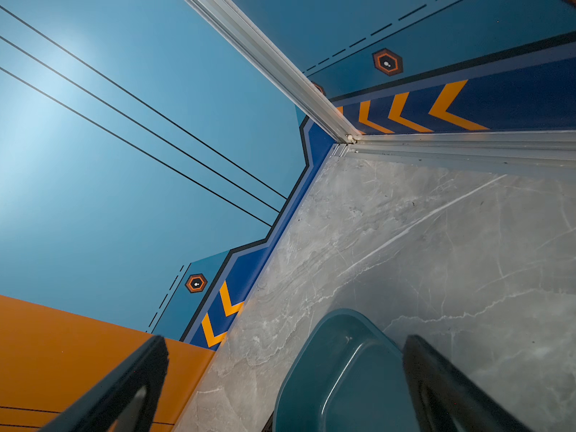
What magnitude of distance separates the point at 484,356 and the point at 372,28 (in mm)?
346

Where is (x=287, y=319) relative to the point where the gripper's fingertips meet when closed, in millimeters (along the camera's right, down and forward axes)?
(1, 119, 330)

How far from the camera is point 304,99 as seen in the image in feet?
1.691

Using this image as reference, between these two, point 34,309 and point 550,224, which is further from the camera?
point 34,309

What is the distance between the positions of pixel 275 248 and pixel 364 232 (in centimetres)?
24.0

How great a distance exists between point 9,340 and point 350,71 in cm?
74.1

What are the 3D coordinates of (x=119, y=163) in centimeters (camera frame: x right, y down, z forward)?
(-30.6, -9.0, 43.4)

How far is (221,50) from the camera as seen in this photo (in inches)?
17.82

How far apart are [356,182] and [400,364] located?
0.884ft

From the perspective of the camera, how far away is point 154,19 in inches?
15.78

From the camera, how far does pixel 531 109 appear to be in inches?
10.82

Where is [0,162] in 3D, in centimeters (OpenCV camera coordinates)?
(-45.1, -7.8, 36.9)

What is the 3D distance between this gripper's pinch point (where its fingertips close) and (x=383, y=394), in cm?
22.6

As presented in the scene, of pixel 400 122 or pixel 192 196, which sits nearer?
pixel 400 122

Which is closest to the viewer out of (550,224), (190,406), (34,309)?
(550,224)

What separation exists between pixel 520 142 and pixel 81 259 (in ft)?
2.291

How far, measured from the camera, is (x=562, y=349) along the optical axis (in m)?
0.182

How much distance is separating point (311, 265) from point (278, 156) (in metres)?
0.248

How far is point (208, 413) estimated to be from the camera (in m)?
0.489

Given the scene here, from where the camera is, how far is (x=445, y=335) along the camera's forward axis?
0.239 meters

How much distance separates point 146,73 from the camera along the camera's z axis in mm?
416

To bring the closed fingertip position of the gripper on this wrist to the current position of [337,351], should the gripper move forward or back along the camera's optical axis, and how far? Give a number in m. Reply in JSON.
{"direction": "forward", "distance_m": 0.196}

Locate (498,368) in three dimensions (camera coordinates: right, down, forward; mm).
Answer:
(170, 115, 203)

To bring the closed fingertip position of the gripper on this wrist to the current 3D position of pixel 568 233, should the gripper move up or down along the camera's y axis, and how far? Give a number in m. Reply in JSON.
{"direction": "up", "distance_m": 0.035}

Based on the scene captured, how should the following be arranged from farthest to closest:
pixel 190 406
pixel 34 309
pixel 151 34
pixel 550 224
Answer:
pixel 190 406 > pixel 34 309 > pixel 151 34 > pixel 550 224

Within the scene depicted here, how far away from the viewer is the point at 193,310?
0.561m

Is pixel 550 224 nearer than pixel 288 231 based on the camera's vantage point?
Yes
